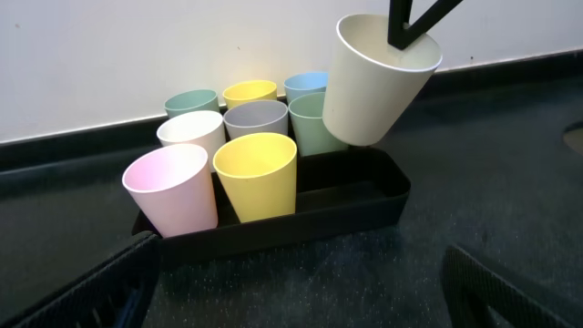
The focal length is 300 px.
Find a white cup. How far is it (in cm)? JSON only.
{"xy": [379, 73], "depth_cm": 19.2}
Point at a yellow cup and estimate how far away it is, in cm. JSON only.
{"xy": [256, 158], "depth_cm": 29.3}
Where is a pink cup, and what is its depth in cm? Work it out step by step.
Location: (180, 164)
Edge pixels: (161, 149), (177, 234)
Apparent size = sqrt((177 - 161)^2 + (234 - 149)^2) = 86 px
Real size ≈ 8.4 cm
Depth = focal length * real size / apparent size = 300 * 8.4 / 86 = 29.3 cm
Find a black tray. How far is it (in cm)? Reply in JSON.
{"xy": [352, 182], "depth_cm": 35.0}
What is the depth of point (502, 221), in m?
0.28
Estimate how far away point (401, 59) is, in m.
0.23
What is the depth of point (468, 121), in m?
0.44
